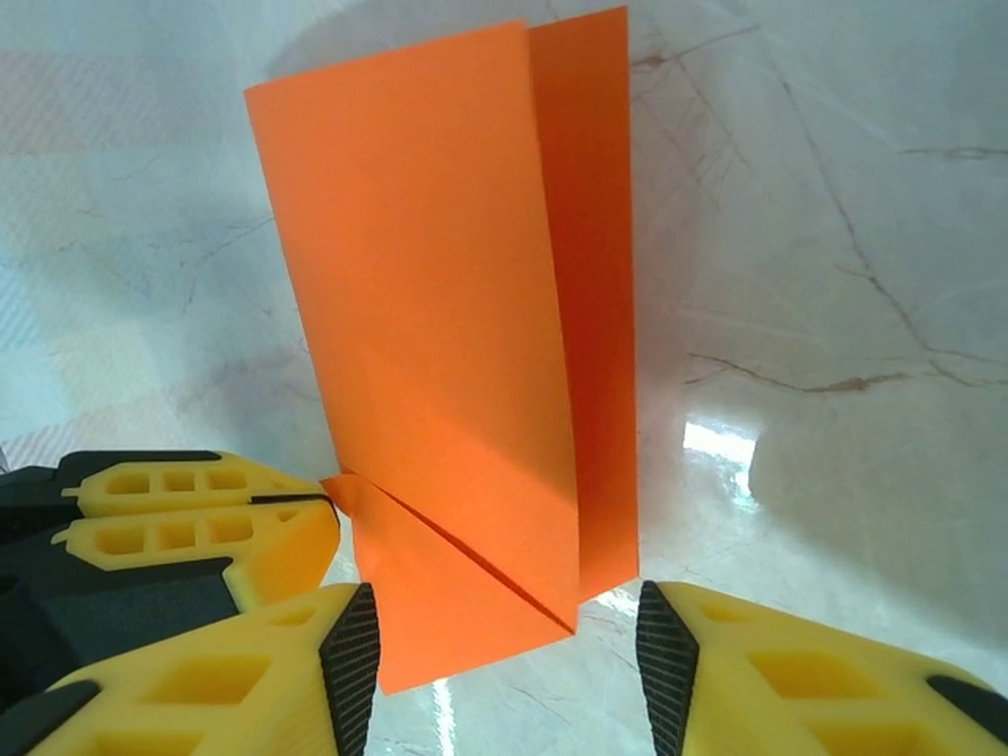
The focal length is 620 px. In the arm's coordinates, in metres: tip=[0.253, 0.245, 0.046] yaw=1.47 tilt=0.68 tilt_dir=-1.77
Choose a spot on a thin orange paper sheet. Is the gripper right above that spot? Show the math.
Thin orange paper sheet: pixel (449, 174)
Going straight down, the gripper lands at: (606, 520)
Offset right in the picture ≈ -0.026 m
Offset up in the picture ≈ 0.061 m
Picture right, in the arm's axes = (cos(yaw), sin(yaw)) = (cos(1.47), sin(1.47)) = (0.101, 0.995)
Picture up, in the arm's axes = (-sin(yaw), cos(yaw)) = (-0.995, 0.101)
Move = offset right × picture right + offset up × picture up = -0.026 × (0.101, 0.995) + 0.061 × (-0.995, 0.101) = (-0.063, -0.020) m
New position = tip + move = (0.253, 0.245) + (-0.063, -0.020) = (0.190, 0.225) m
Distance to move = √((-0.063)² + (-0.020)²) = 0.066 m
Lined up (within 0.02 m)? 0.066 ≥ 0.02, so no
